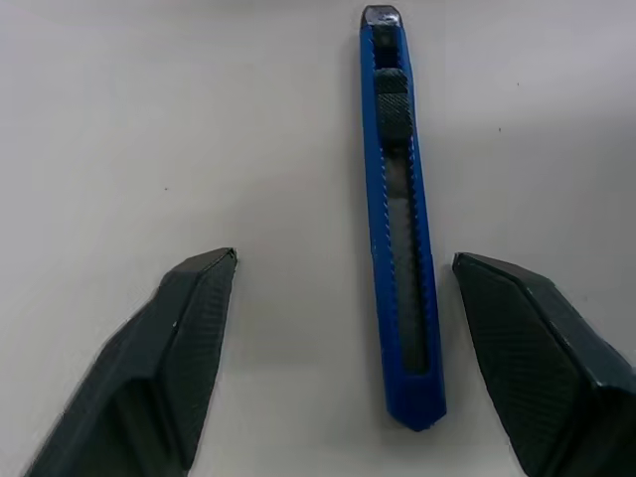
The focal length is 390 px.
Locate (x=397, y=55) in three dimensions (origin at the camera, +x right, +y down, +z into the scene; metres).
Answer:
(0.022, -0.052, 0.109)

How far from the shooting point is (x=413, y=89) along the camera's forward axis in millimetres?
108

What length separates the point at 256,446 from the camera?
84 millimetres

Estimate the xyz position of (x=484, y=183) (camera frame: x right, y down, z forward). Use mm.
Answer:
(44, -15, 102)

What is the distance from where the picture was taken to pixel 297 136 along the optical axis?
0.360 ft

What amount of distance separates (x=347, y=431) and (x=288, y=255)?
0.142 feet

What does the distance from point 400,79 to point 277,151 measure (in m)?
0.039

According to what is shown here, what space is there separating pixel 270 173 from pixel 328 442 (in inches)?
2.69

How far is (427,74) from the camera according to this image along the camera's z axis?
0.369 ft

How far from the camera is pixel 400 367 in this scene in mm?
87

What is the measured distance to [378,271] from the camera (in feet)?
0.309

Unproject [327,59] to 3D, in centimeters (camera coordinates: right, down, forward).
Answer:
(0.3, -5.4, 11.7)

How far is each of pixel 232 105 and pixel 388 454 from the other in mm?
100

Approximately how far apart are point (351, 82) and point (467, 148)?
0.125ft

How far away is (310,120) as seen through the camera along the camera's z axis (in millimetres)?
111

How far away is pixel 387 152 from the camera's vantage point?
10.2cm

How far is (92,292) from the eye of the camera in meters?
0.098

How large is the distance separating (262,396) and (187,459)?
0.078ft
